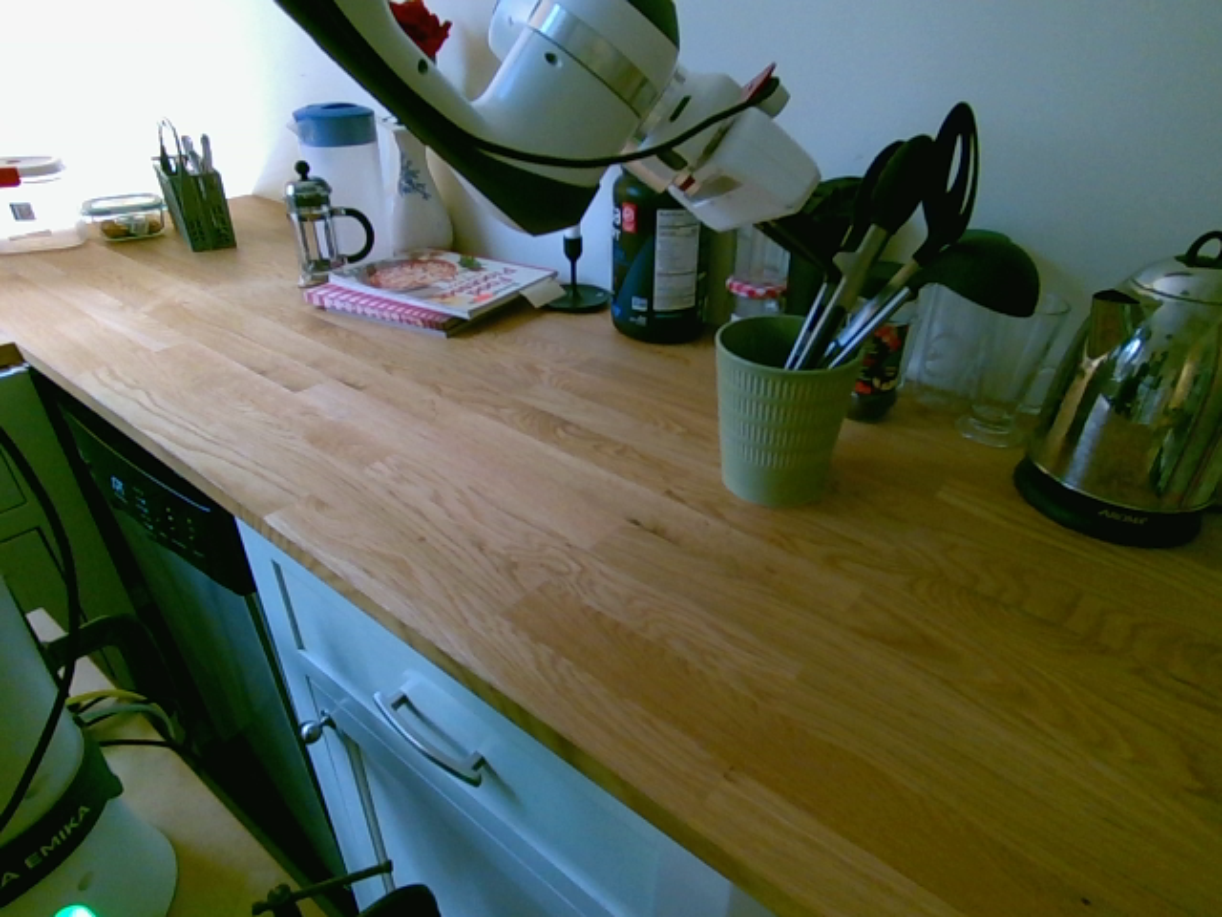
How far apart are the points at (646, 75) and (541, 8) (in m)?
0.08
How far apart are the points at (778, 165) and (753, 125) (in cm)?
3.3
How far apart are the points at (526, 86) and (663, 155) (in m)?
0.12
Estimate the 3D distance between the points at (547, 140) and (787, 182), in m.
0.17
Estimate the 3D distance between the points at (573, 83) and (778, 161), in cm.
15.5
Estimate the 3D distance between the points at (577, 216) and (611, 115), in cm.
7.0
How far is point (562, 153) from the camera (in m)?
0.48
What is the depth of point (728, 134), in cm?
52.8
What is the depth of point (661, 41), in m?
0.47
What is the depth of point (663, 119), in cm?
56.0
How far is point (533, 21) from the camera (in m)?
0.48
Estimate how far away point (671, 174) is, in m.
0.58
